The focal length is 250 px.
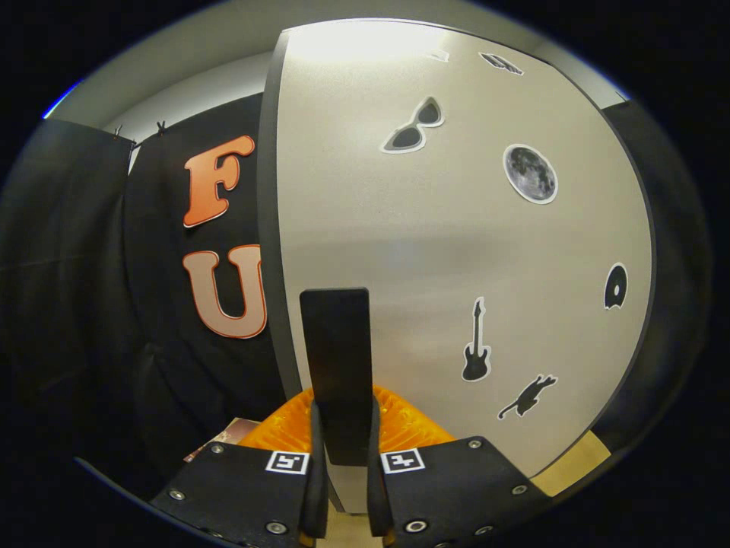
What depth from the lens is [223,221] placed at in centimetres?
52.8

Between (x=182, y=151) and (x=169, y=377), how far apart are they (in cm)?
76.7

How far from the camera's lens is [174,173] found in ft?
1.656

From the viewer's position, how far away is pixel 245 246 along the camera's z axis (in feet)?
1.706

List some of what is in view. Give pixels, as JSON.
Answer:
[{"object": "pale shoe cabinet door", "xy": [446, 251]}, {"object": "floor", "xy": [572, 463]}]

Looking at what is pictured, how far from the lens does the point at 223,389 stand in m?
0.573

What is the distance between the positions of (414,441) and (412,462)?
0.020m

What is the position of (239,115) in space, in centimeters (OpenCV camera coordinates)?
(-34.2, -52.8, 50.1)

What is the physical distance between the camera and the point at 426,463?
0.058 meters

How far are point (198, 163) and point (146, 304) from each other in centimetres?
47.4

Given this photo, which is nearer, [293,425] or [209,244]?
[293,425]

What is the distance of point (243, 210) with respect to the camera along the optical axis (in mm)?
520

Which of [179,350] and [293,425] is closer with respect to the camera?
[293,425]

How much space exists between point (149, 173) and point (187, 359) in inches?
25.86

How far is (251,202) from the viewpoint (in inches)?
20.35

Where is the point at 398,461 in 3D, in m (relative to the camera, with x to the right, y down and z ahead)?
(0.013, 0.072, 0.061)

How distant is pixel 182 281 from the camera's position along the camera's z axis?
0.533 meters

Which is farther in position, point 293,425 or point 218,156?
point 218,156
